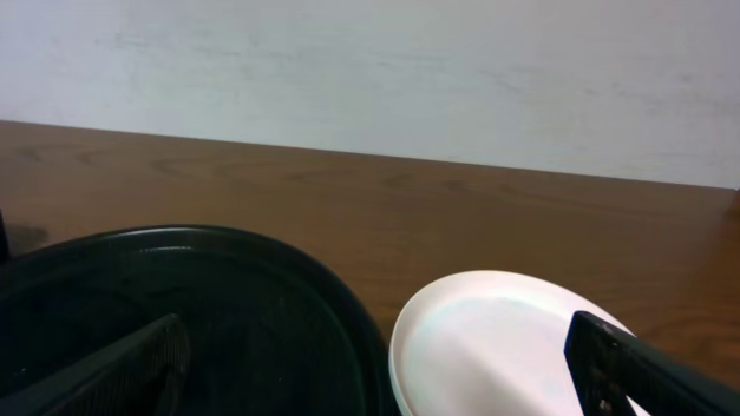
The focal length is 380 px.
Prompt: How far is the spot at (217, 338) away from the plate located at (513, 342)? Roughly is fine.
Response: ~23cm.

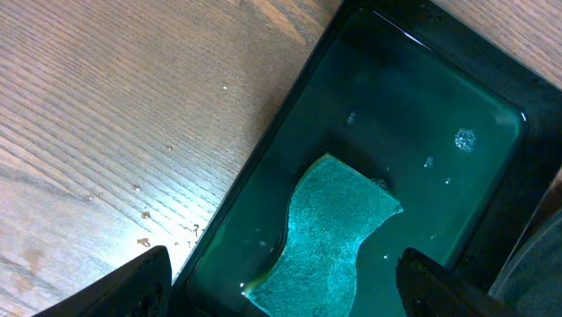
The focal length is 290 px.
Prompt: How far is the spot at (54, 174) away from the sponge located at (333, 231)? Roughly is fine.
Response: ~21cm.

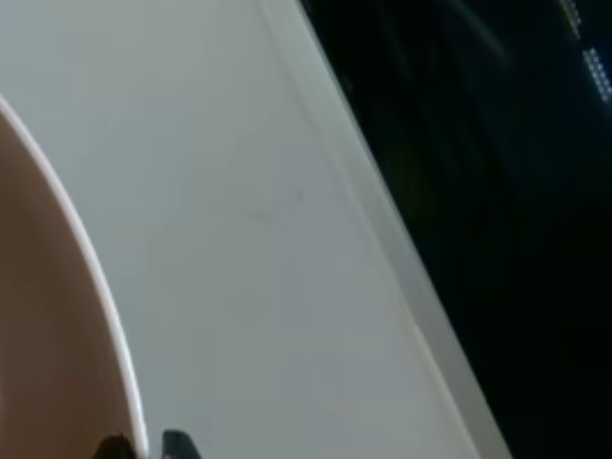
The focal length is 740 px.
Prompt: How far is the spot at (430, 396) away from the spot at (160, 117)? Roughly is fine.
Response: ~26cm.

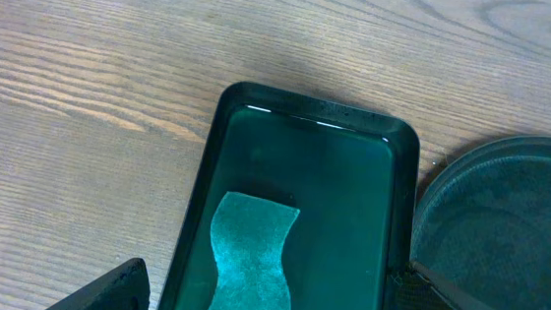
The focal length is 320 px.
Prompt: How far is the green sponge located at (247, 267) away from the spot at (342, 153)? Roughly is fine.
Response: ~15cm.

